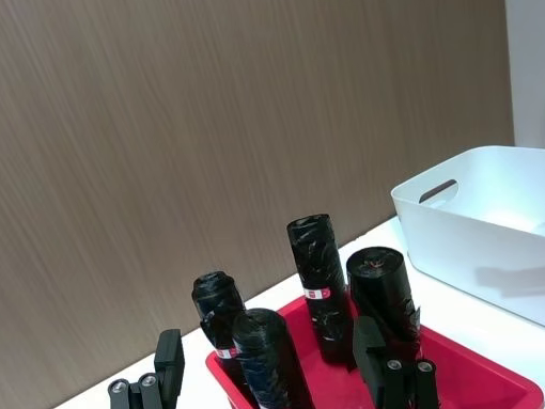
Relative to the camera, the spot at pixel <137, 14> sits at a depth of 0.490 metres.
The distance from the camera to the spot at pixel <470, 91> is 0.803 metres.
In this image, the depth of the spot at pixel <167, 232> is roughly 0.562 metres.
The Euclidean distance from the spot at pixel <167, 232> to the spot at pixel <507, 158> measures 0.488 metres.
The camera is separated from the spot at pixel <115, 262> by 0.535 metres.
A straight line from the spot at pixel <154, 10> to the spot at pixel <115, 262> would be 0.318 metres long.
